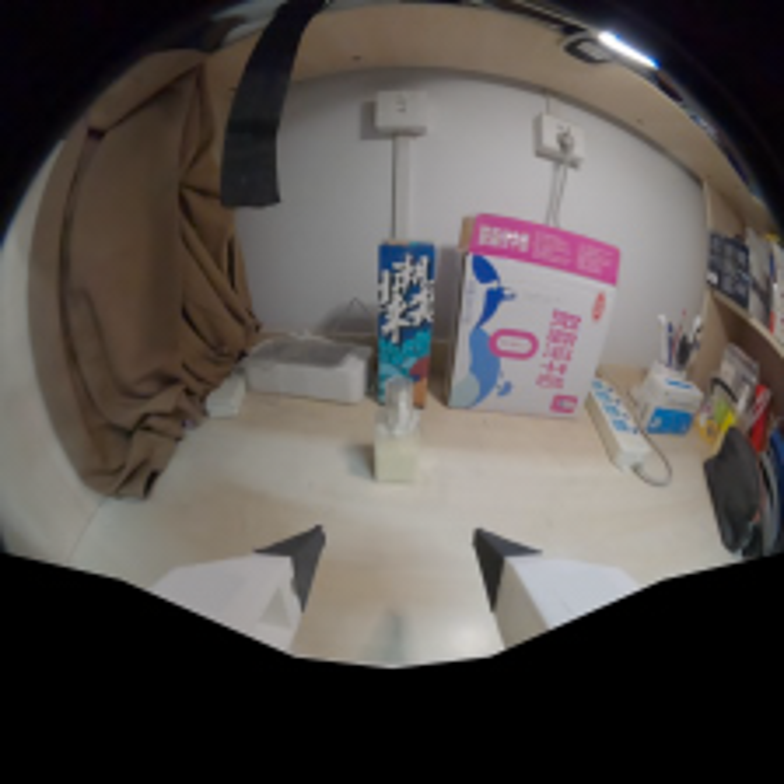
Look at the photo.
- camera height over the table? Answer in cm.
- Approx. 25.7 cm.
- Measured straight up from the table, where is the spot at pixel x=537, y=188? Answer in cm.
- Approx. 36.3 cm.
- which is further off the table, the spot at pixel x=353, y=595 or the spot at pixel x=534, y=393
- The spot at pixel x=534, y=393.
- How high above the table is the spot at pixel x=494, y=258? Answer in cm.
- Approx. 22.5 cm.
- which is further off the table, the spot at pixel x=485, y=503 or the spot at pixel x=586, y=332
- The spot at pixel x=586, y=332.
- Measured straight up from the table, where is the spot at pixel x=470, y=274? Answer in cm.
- Approx. 20.1 cm.
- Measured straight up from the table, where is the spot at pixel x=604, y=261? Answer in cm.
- Approx. 25.4 cm.
